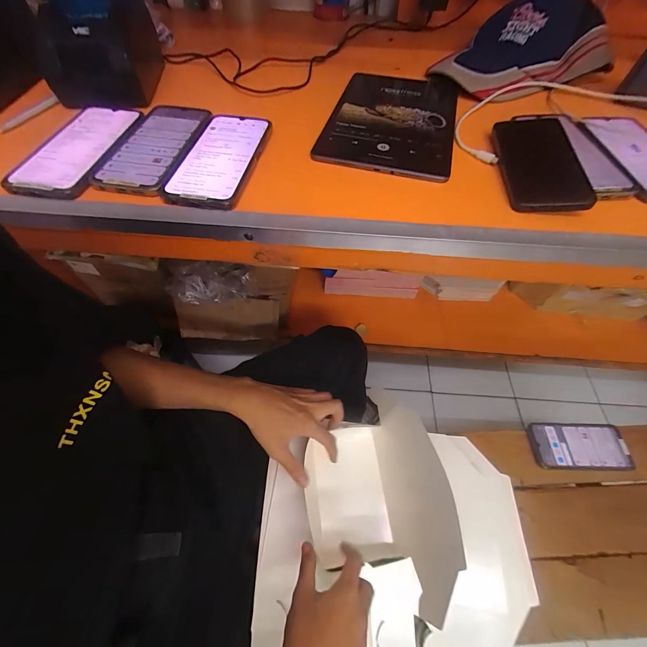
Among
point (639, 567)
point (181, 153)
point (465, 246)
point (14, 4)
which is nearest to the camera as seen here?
point (465, 246)

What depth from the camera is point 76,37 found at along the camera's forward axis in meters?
0.377

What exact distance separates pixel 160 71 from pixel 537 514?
1003 millimetres

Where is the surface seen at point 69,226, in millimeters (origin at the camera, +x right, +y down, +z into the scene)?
(-261, -100, 306)

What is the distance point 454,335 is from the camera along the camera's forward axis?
3.151 feet

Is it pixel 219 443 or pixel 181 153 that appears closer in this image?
pixel 181 153

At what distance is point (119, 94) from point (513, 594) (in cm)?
88.0

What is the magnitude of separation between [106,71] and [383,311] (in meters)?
0.800

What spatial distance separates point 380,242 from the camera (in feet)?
0.972

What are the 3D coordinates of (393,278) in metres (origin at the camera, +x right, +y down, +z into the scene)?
(0.206, -0.132, 0.879)

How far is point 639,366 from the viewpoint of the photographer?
87.0cm

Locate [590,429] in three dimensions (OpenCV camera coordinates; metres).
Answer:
(0.513, 0.204, 0.571)

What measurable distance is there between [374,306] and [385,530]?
2.044ft

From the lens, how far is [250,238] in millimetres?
302

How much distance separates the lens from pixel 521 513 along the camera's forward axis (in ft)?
1.664

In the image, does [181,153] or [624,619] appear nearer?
[181,153]

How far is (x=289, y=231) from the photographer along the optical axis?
0.291 meters

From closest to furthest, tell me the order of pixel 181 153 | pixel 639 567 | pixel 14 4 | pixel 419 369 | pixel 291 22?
pixel 181 153, pixel 14 4, pixel 639 567, pixel 291 22, pixel 419 369

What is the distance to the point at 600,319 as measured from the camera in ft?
3.005

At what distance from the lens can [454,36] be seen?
639mm

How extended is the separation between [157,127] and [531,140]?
0.459 m

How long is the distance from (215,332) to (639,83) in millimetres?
911

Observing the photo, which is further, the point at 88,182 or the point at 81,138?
the point at 81,138
